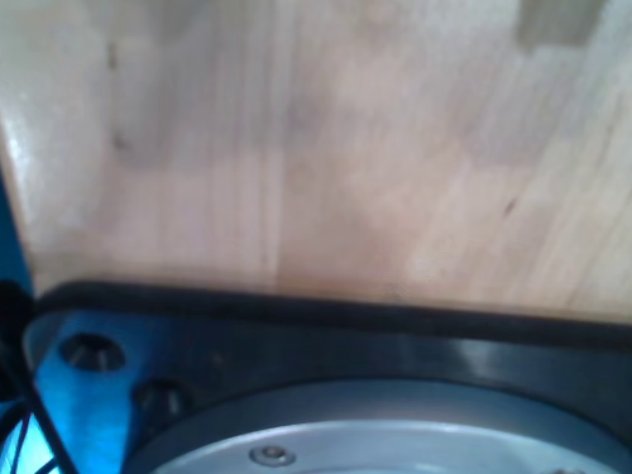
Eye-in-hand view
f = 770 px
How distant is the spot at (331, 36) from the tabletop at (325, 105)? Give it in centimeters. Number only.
1.0
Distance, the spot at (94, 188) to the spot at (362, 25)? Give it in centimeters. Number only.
4.8
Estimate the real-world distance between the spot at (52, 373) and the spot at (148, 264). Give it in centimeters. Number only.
3.1
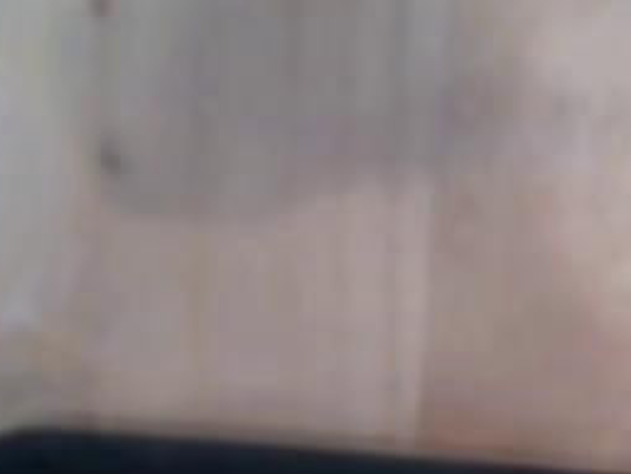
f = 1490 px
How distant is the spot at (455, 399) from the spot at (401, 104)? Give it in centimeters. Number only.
3.0
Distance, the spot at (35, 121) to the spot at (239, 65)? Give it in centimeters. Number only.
1.6
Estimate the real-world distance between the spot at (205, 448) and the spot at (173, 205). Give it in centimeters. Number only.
2.8
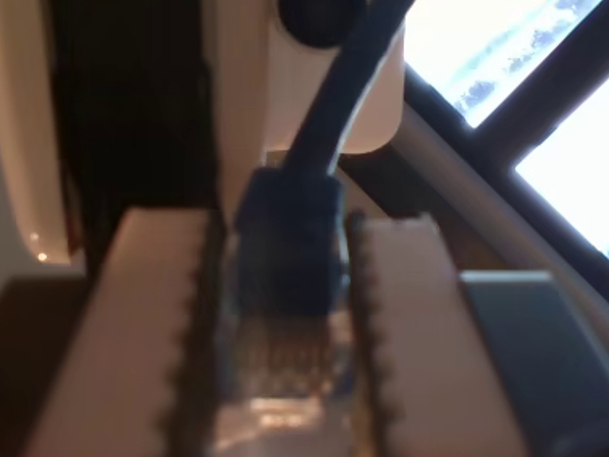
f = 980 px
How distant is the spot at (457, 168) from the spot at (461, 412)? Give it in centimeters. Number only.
253.0
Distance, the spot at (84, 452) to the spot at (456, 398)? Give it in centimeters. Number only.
3.1
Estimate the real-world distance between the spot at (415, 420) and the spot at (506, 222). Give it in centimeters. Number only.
255.6
